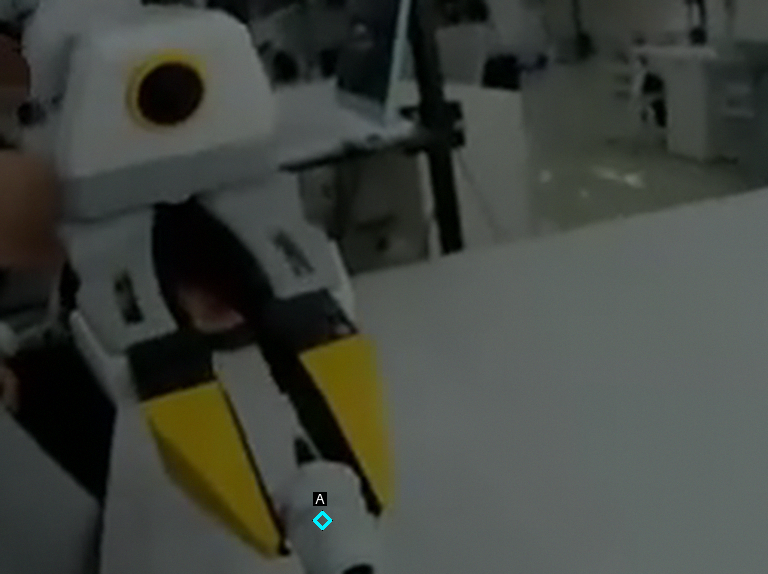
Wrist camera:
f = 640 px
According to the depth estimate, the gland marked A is 5.4 inches from the camera.
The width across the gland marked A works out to 0.8 inches.
